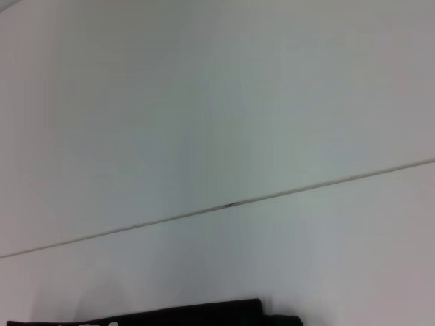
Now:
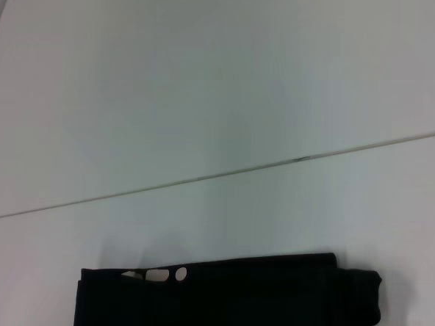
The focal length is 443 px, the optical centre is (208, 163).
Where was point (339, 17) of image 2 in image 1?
[267, 69]
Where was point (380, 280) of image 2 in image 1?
[302, 325]
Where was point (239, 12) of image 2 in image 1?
[179, 63]
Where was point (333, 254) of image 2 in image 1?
[258, 300]
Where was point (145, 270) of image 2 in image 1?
[77, 325]
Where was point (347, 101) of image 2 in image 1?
[273, 148]
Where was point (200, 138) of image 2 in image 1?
[138, 185]
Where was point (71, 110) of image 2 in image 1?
[14, 158]
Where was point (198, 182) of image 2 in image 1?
[135, 229]
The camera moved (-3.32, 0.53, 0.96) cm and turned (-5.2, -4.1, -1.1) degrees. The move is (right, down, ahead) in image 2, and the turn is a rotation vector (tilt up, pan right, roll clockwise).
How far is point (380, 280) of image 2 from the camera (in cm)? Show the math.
Match in image 1: (302, 325)
Lens distortion: small
Without the rotation = (302, 325) rotated by (5.2, 4.1, 1.1) degrees = (330, 285)
Parallax in x = 330 − 380 = -50 px
Pixels from centre = 330 − 208 = 122 px
Depth = (focal length × move right − pixels from centre × move ahead) ÷ parallax = (443 × (-3.32) − 122 × 0.96) ÷ (-50) = (-1470.76 − 117.12) ÷ (-50) = -1587.88 ÷ (-50) = 31.8 cm
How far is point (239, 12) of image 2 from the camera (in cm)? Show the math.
Match in image 1: (179, 63)
Lens distortion: small
Without the rotation = (179, 63) rotated by (5.2, 4.1, 1.1) degrees = (213, 20)
Parallax in x = 213 − 239 = -26 px
Pixels from centre = 213 − 208 = 5 px
Depth = (focal length × move right − pixels from centre × move ahead) ÷ parallax = (443 × (-3.32) − 5 × 0.96) ÷ (-26) = (-1470.76 − 4.8) ÷ (-26) = -1475.56 ÷ (-26) = 56.8 cm
